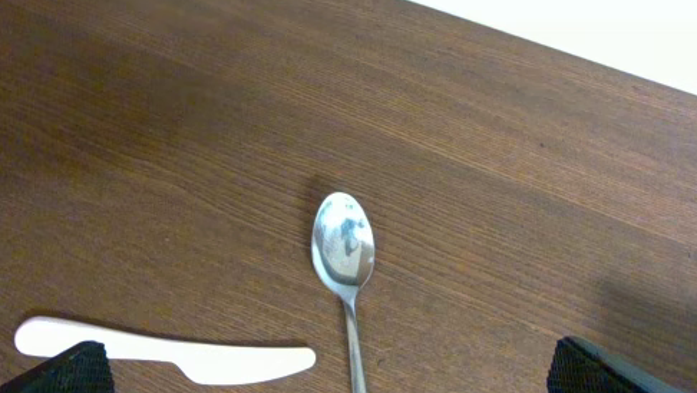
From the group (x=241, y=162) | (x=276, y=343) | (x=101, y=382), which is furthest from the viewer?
(x=241, y=162)

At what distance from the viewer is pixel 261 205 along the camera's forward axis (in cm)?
32.1

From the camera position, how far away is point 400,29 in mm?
410

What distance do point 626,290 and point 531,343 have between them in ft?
0.267

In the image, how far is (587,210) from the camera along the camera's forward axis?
345 mm

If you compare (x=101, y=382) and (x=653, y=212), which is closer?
(x=101, y=382)

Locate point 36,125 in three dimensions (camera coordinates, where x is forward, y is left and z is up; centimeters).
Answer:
(33.2, 22.9, 5.2)

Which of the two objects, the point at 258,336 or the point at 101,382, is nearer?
the point at 101,382

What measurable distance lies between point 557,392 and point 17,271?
1.032 ft

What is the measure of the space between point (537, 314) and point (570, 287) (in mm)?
33

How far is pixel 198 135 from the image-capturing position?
13.47 inches

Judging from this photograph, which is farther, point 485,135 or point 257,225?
point 485,135

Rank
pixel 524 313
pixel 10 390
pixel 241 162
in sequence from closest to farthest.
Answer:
pixel 10 390
pixel 524 313
pixel 241 162

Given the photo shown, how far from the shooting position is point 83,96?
347 mm

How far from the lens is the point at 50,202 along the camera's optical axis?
0.307 m

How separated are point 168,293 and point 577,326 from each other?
0.263 metres

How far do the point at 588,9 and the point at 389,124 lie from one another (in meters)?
0.186

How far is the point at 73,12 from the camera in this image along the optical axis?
0.385 m

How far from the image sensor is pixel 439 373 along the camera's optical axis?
0.930 ft

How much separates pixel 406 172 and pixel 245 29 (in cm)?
18.7

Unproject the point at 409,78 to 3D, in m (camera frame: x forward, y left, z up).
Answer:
(0.386, -0.050, 0.097)

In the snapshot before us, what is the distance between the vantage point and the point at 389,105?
371 millimetres

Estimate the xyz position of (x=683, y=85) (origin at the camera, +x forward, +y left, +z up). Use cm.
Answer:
(40.2, -28.5, 9.5)
